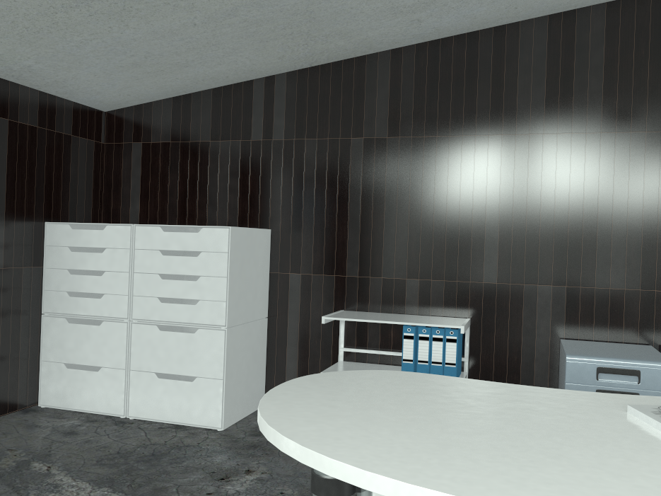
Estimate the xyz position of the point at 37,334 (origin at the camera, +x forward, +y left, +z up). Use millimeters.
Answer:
(3985, 1857, -547)

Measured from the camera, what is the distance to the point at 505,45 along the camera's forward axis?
3718 millimetres

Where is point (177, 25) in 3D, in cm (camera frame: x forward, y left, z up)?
(320, 79, 114)

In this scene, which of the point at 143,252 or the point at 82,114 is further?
the point at 82,114

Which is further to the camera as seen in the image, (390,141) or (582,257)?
(390,141)

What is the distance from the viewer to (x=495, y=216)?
146 inches

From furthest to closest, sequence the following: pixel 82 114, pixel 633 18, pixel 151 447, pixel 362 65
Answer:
pixel 82 114 → pixel 362 65 → pixel 633 18 → pixel 151 447

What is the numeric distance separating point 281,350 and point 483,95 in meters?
2.04

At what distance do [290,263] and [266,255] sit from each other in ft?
0.54

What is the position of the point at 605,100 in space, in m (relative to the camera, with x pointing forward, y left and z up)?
(3.54, -1.56, 0.84)

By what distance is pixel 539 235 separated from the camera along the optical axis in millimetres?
3624

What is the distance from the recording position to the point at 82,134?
4.30 meters

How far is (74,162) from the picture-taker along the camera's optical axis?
4.24m

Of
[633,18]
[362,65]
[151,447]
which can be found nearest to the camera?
[151,447]

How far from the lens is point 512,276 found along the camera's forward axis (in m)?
3.67

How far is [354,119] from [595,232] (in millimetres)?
1588

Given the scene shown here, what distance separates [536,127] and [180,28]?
2.07 metres

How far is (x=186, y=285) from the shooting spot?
364 cm

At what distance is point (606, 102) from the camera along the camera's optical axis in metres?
3.53

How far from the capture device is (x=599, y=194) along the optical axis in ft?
11.6

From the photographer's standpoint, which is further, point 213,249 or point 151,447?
point 213,249

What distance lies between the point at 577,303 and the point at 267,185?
204 centimetres

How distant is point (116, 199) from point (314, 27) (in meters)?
1.98
